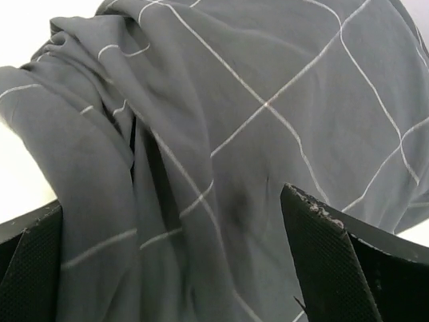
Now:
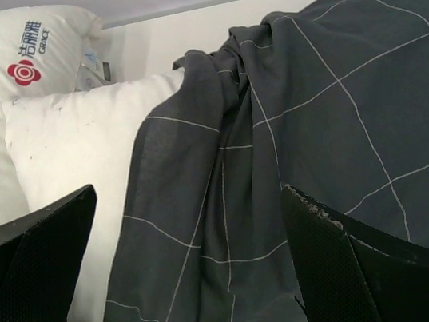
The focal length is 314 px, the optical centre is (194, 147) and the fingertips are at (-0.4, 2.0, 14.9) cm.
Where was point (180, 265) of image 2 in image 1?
out of view
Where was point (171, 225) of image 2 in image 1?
out of view
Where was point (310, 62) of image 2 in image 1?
[217, 79]
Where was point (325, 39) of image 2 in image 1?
[230, 41]
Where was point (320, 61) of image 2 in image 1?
[233, 77]
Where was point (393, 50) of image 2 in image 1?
[321, 56]
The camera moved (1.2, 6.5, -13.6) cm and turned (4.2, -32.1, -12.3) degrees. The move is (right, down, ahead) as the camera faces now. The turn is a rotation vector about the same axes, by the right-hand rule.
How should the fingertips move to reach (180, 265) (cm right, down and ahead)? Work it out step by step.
In image 1: out of view, so can't triangulate
Estimated depth ≈ 26.1 cm
Right of the camera = (x − centre x) × depth ÷ focal length = (180 − 194) × 26.1 ÷ 314 = -1.2 cm
Down from the camera = (y − centre y) × depth ÷ focal length = (265 − 147) × 26.1 ÷ 314 = 9.8 cm
From the fingertips = (right, down, depth) − fingertips = (-1.2, 9.8, 26.1) − (-0.4, 2.0, 14.9) = (-0.8, 7.8, 11.2) cm
Would the fingertips close on that exact spot? no
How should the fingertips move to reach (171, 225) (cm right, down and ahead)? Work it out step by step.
In image 1: out of view, so can't triangulate
Estimated depth ≈ 26.4 cm
Right of the camera = (x − centre x) × depth ÷ focal length = (171 − 194) × 26.4 ÷ 314 = -1.9 cm
Down from the camera = (y − centre y) × depth ÷ focal length = (225 − 147) × 26.4 ÷ 314 = 6.6 cm
From the fingertips = (right, down, depth) − fingertips = (-1.9, 6.6, 26.4) − (-0.4, 2.0, 14.9) = (-1.5, 4.6, 11.5) cm
Would the fingertips close on that exact spot? no
